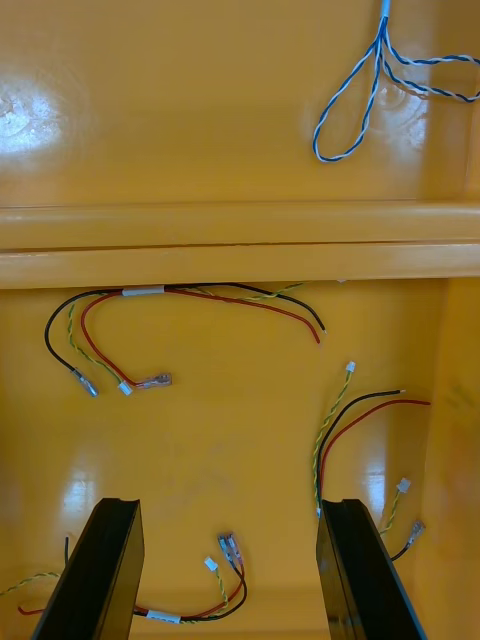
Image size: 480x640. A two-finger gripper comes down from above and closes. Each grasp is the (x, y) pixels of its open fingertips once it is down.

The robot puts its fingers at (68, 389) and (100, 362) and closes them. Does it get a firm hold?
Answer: Yes

